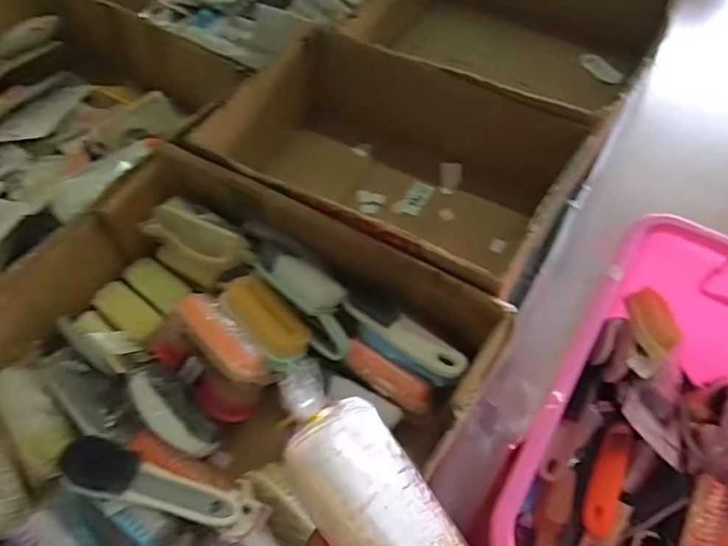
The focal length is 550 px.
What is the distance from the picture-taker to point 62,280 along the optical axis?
2.153 ft

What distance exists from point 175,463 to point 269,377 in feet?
0.417

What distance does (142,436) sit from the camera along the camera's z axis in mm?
586

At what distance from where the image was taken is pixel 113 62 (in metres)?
0.947

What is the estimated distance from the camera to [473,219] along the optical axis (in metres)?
0.822

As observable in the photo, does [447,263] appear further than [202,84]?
No

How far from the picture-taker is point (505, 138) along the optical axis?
2.708ft

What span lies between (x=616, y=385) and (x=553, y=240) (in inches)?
8.62

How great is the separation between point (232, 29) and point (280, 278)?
24.83 inches

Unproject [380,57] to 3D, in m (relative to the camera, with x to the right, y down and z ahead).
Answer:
(0.024, -0.322, 0.816)

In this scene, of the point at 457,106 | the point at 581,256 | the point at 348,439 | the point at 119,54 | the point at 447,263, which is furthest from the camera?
the point at 581,256

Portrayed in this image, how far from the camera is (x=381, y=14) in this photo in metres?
0.930

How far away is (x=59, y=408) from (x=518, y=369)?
89.7 cm

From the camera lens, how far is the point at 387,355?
0.632m

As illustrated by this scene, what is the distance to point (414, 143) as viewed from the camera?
0.898 m

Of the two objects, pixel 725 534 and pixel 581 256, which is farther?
pixel 581 256

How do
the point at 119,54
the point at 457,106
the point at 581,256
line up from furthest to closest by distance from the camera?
1. the point at 581,256
2. the point at 119,54
3. the point at 457,106

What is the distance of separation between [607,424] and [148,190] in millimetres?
721

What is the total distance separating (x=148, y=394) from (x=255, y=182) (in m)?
0.274

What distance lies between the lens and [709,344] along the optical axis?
859 mm

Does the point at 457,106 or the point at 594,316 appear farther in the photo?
the point at 457,106

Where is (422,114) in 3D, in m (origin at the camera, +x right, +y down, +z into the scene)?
(0.092, -0.247, 0.852)

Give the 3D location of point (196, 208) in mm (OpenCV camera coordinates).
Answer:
(-220, -85, 721)
